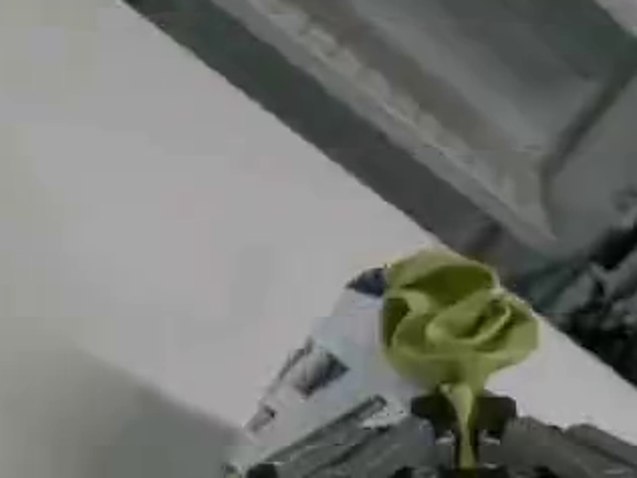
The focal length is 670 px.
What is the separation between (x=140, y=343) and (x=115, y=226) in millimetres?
82

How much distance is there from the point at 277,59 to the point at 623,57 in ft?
2.34

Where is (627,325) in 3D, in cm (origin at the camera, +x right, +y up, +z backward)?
(58.1, -16.3, -117.6)

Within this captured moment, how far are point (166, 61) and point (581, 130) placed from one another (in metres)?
0.98

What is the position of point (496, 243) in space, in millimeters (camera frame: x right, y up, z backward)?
(390, -9, -1409)

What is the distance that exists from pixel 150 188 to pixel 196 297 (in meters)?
0.09

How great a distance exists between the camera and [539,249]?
3.502 feet

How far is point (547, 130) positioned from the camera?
1375mm

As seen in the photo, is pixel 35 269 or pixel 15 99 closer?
pixel 35 269

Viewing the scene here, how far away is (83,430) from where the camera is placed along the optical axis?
0.952 ft

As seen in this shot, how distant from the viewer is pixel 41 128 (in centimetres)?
42.1

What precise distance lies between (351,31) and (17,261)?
3.398 ft

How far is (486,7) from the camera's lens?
1.31 m

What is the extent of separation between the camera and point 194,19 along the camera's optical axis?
1.40 meters

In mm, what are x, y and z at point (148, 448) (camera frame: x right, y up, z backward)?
(-72, -90, -300)

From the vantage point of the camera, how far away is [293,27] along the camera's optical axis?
1078 mm

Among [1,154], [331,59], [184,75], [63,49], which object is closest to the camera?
[1,154]

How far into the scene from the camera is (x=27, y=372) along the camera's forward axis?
29.6 cm

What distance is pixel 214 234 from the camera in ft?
1.45

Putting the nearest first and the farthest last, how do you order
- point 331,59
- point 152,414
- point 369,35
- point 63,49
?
point 152,414 → point 63,49 → point 331,59 → point 369,35

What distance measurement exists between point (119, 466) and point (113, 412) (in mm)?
26

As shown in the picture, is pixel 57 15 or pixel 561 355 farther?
pixel 561 355
